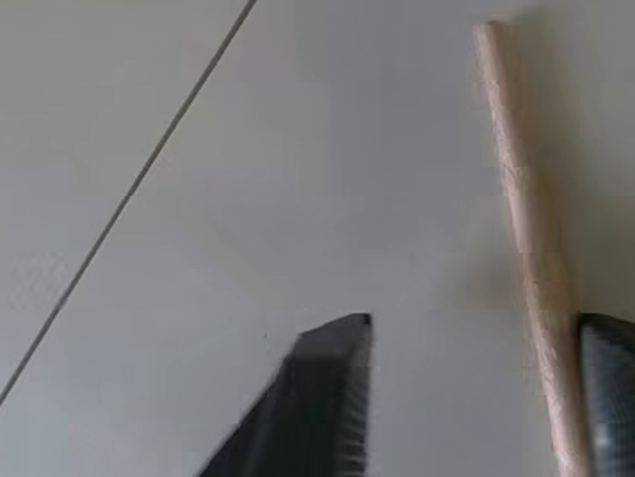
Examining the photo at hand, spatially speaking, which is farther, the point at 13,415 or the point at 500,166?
the point at 13,415

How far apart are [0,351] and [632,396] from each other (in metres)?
0.115

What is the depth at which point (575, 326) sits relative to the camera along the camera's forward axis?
96 mm

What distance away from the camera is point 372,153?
0.368 feet

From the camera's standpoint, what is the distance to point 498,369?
0.099m

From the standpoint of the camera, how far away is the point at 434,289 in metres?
0.105

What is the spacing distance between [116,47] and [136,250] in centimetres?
3.7

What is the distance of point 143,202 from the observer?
5.12 inches

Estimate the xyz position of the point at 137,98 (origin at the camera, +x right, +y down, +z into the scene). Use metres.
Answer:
(-0.031, -0.025, 0.131)

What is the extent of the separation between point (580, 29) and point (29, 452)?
0.403ft

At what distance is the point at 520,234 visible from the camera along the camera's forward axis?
0.101 meters

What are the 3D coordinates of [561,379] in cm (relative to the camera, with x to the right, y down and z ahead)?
(3.4, 2.0, 9.5)

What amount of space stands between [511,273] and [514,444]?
0.081 ft

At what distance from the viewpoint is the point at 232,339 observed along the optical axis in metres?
0.121

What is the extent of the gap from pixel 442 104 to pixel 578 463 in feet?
0.187

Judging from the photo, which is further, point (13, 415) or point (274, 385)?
point (13, 415)

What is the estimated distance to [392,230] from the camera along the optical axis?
0.359 ft

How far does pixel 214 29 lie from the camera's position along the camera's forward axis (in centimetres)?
12.6

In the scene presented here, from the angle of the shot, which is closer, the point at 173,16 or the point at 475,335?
the point at 475,335

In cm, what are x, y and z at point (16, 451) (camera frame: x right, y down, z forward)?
(-5.7, 4.1, 13.9)
